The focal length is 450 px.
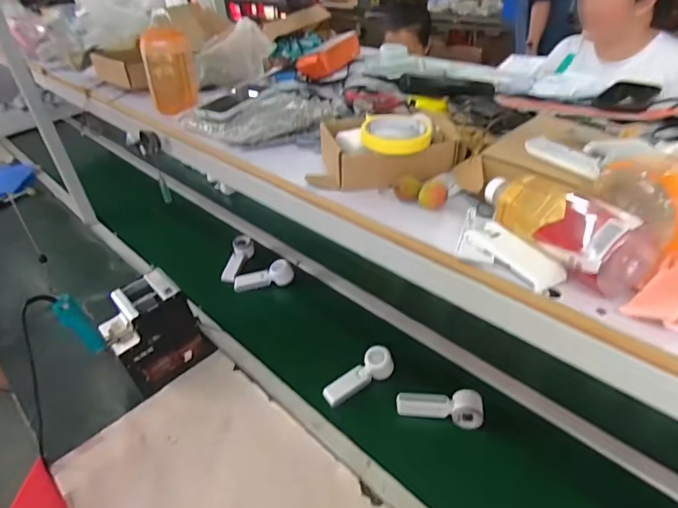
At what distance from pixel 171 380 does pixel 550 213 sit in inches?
36.41

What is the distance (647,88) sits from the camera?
0.839 metres

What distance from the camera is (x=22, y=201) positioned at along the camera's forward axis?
1.551 meters

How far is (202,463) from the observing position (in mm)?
867

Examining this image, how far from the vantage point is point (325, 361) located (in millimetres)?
1329

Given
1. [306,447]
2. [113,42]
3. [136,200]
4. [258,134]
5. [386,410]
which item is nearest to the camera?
[258,134]

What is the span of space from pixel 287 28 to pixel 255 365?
0.812 meters

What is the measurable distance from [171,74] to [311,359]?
0.854 meters

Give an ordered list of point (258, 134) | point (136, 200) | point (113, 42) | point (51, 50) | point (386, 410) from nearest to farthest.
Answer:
point (258, 134), point (386, 410), point (113, 42), point (51, 50), point (136, 200)

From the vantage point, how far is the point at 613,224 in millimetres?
379

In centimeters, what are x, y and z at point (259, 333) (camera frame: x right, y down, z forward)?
(-25.6, 25.6, 145.2)

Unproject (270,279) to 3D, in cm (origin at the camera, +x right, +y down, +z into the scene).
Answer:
(-19.3, 7.2, 127.2)

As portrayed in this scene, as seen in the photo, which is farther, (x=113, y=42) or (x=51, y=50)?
(x=51, y=50)

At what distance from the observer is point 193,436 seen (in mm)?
914

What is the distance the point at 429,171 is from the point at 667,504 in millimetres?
756

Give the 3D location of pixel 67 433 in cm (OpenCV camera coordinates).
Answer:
(-54.9, 36.2, 91.3)

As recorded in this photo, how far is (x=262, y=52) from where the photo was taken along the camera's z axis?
1.049 metres

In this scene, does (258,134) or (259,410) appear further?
(259,410)

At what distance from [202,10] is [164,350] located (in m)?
0.954

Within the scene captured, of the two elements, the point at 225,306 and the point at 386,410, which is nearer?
the point at 386,410

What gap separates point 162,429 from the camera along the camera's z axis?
92.0 centimetres

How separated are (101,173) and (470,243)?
4.910 feet

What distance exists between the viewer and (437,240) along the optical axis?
0.577 meters
